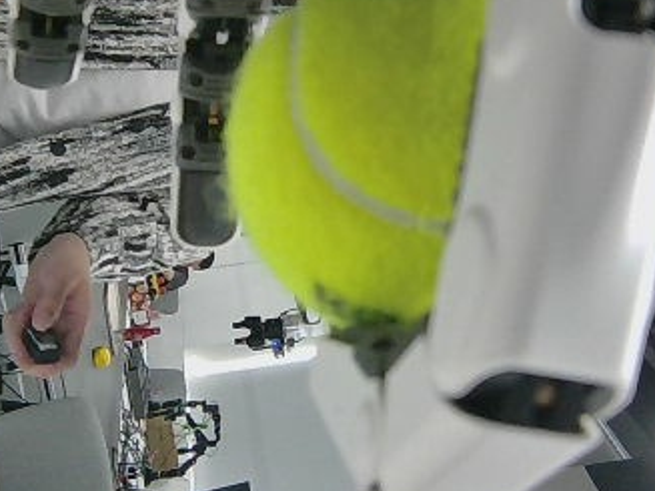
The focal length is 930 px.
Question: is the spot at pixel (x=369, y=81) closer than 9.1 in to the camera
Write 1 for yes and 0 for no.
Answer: 1

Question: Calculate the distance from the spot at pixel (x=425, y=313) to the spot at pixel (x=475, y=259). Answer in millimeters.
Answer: 25 mm or so.

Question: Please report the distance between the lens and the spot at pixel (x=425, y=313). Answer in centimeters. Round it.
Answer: Close to 10 cm.

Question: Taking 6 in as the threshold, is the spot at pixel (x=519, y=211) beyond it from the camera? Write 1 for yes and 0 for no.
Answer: 0

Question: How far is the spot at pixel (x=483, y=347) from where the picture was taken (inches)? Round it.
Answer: Somewhere near 3 in.

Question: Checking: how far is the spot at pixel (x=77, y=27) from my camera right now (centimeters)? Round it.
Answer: Around 21 cm.

